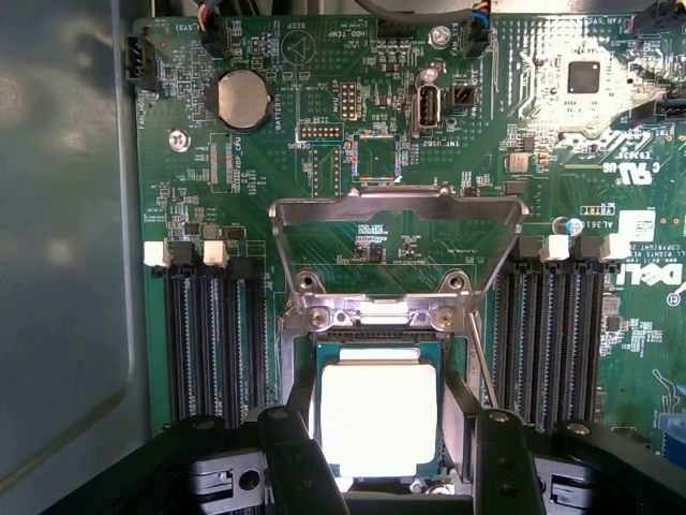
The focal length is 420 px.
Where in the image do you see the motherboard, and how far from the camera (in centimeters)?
(323, 64), 15.0 centimeters

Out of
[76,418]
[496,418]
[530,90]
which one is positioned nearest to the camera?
[496,418]

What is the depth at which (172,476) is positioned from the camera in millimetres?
87

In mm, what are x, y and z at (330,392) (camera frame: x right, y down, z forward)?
(-4, 44, 142)

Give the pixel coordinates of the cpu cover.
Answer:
(397,207)

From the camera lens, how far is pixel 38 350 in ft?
0.361

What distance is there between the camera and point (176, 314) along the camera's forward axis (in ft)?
0.513

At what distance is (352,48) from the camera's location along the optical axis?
0.491 ft

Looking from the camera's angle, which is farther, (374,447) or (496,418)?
(374,447)

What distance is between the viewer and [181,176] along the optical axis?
0.511ft

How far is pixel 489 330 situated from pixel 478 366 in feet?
0.046

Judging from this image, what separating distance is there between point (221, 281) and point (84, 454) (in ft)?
0.224

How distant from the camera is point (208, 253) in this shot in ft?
0.457

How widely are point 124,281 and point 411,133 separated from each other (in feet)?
0.383

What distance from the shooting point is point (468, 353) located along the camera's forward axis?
0.516 feet

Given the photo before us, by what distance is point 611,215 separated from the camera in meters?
0.153

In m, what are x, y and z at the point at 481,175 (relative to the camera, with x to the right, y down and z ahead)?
(0.051, -0.032, 0.153)

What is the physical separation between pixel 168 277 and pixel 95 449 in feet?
0.196

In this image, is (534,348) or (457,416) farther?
(534,348)
